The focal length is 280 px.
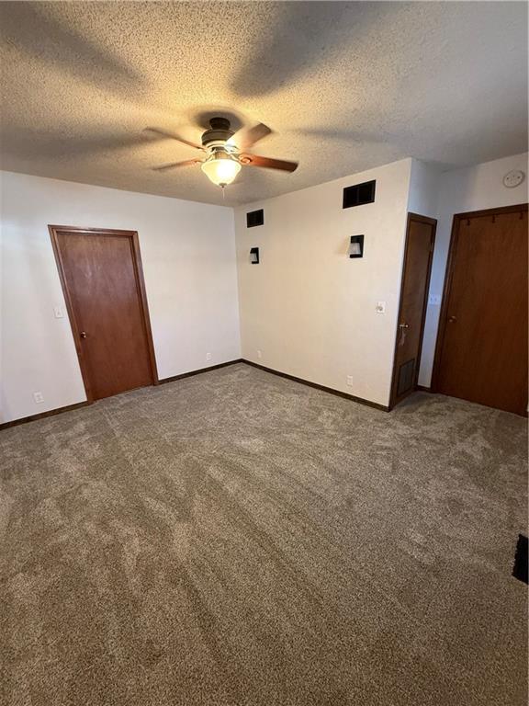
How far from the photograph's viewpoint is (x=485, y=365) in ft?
10.3

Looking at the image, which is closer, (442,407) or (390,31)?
(390,31)

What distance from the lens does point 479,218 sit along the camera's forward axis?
2.94 metres

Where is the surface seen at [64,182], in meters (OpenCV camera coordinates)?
(-2.15, -1.83, 3.00)

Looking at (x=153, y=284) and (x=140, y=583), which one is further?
(x=153, y=284)

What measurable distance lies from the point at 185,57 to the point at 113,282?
2.74m

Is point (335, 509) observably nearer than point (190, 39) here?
No

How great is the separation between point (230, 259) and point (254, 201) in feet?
3.11

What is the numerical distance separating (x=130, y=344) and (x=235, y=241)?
2296 millimetres

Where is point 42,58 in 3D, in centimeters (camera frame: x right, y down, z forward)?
(-104, -138, 131)

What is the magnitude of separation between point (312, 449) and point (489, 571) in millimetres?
1327

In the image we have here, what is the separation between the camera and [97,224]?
3283 mm

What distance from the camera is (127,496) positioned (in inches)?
81.7

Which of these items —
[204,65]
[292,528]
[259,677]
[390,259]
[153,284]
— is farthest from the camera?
[153,284]

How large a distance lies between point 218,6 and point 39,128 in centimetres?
159

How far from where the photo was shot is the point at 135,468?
2.38 metres

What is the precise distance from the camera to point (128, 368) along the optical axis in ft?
12.6

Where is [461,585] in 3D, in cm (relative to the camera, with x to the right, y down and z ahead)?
(102, 120, 144)

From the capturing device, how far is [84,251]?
3.28 metres

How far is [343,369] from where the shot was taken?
3496 millimetres

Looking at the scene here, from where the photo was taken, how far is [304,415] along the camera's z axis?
3123 mm

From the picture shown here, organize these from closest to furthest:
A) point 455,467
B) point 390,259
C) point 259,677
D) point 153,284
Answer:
point 259,677 < point 455,467 < point 390,259 < point 153,284

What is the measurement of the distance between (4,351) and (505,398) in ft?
17.6
